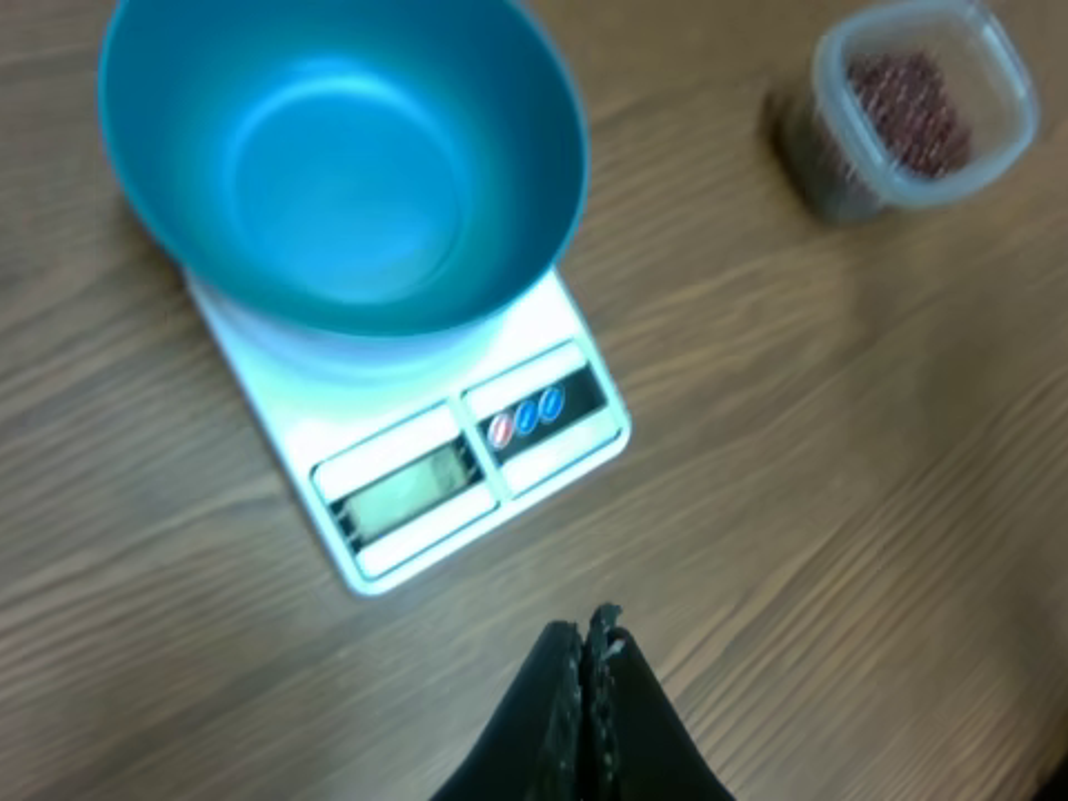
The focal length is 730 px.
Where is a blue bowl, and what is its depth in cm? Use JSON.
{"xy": [348, 134], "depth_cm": 31.5}
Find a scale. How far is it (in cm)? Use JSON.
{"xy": [430, 430], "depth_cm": 32.3}
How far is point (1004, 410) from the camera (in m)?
0.50
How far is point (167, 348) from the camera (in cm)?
30.8
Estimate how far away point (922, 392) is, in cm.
47.1
